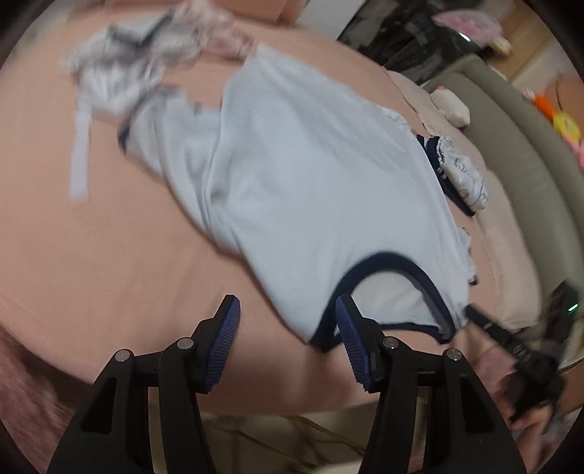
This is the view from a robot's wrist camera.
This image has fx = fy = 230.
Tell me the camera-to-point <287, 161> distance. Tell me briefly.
From the lens, point <287, 161> is about 0.172 m away.

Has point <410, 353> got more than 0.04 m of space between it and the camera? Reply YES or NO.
YES

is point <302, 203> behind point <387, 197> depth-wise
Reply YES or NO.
NO

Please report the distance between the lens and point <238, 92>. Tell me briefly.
The camera is separated from point <238, 92> by 0.203 m.

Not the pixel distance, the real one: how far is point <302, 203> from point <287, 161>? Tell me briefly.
The estimated distance from point <287, 161> to point <302, 203> is 0.039 m.

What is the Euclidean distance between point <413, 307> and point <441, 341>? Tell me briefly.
From point <413, 307> to point <441, 341> it is 0.067 m.

